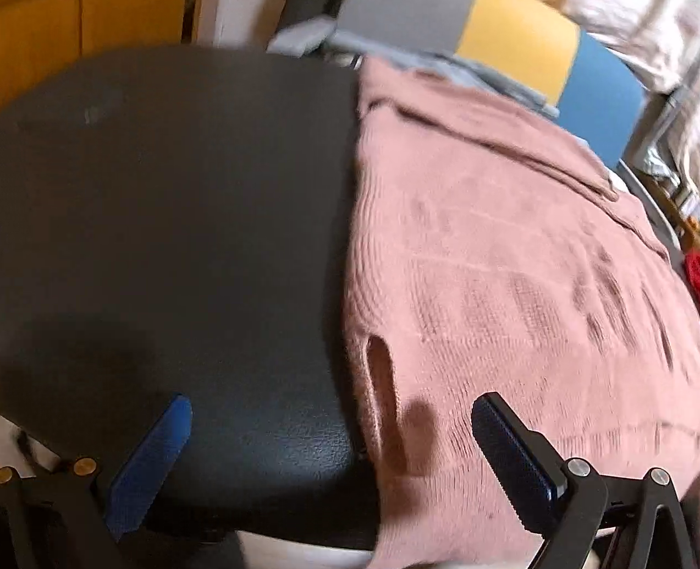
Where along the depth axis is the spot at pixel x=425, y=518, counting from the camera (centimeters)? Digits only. 11.5
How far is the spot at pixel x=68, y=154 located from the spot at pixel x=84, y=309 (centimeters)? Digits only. 16.5
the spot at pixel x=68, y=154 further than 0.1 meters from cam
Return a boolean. True
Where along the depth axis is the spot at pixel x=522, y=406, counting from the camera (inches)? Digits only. 6.2
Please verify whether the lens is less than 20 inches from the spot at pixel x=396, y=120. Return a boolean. True
